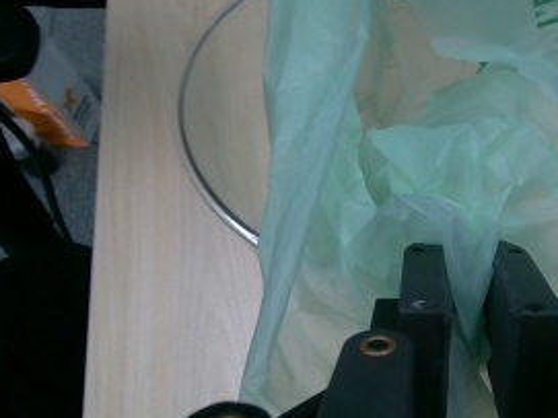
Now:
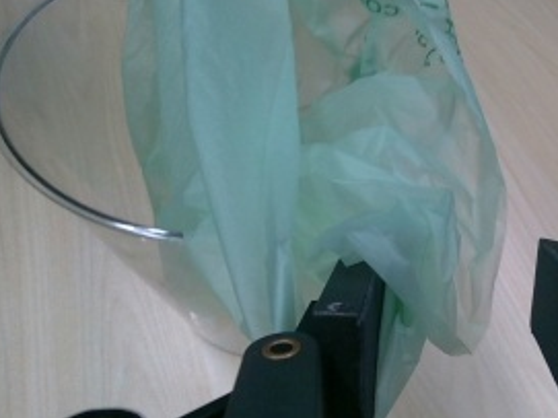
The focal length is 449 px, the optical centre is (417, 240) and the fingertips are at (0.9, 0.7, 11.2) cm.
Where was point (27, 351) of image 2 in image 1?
[128, 360]
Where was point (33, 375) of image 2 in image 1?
[132, 386]
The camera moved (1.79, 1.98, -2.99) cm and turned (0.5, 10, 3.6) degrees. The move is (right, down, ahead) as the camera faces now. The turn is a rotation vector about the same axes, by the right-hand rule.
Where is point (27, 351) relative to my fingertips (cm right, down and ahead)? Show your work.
Same point in image 1: (128, 360)
Lens distortion: small
With the camera's turn undone = (128, 360) rotated by (-0.5, -10, -3.6) degrees = (11, 405)
Parallax in y = 405 - 351 = 54 px
Pixels from centre = 405 - 240 = 165 px
Depth = (focal length · move down - pixels from centre · move ahead) / parallax = (449 · 1.98 - 165 · (-2.99)) / 54 = (889.02 - (-493.35)) / 54 = 1382.37 / 54 = 25.6 cm
Right of the camera ≈ -22.4 cm
Down from the camera ≈ 6.4 cm
Offset = (right, down, depth) - fingertips = (-22.4, 6.4, 25.6) - (0.9, 0.7, 11.2) = (-23.3, 5.7, 14.4) cm
If I closed now, would that point be between the fingertips? no
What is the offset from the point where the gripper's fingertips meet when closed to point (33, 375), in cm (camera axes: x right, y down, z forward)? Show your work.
Same point in image 1: (132, 386)
Lens distortion: small
With the camera's turn undone = (132, 386) rotated by (-0.5, -10, -3.6) degrees = (18, 434)
Parallax in y = 434 - 375 = 59 px
Pixels from centre = 434 - 240 = 194 px
Depth = (focal length · move down - pixels from centre · move ahead) / parallax = (449 · 1.98 - 194 · (-2.99)) / 59 = (889.02 - (-580.06)) / 59 = 1469.08 / 59 = 24.9 cm
Right of the camera ≈ -21.5 cm
Down from the camera ≈ 7.6 cm
Offset = (right, down, depth) - fingertips = (-21.5, 7.6, 24.9) - (0.9, 0.7, 11.2) = (-22.4, 6.9, 13.7) cm
If I closed now, would that point be between the fingertips? no
